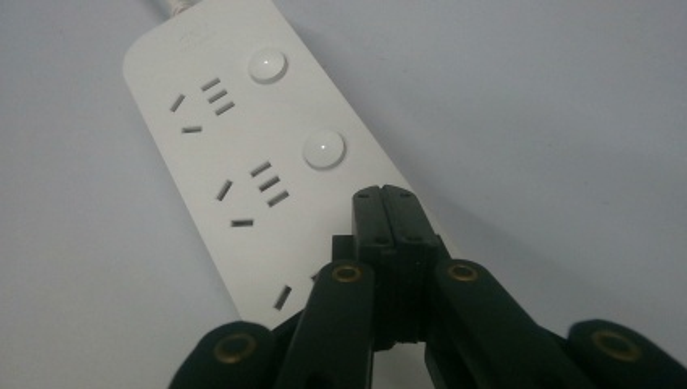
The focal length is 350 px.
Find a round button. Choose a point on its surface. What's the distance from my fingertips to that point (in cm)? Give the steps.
Where the fingertips would meet: at (370, 214), depth ≈ 11.2 cm
Round button: at (324, 145), depth ≈ 11.8 cm
Forward = object depth - fingertip depth = 11.8 - 11.2 = 0.6 cm
Right of the fingertips ≈ -1.5 cm
Down from the fingertips ≈ -2.3 cm
Straight-line distance = sqrt(forward^2 + right^2 + down^2) = sqrt(0.6^2 + (-1.5)^2 + (-2.3)^2) = 2.8 cm
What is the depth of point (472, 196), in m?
0.14
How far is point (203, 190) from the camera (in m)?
0.12
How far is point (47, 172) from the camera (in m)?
0.16
